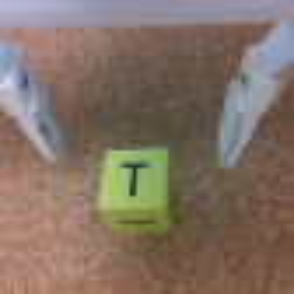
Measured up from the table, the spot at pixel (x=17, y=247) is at 0 inches.
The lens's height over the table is 8 inches.
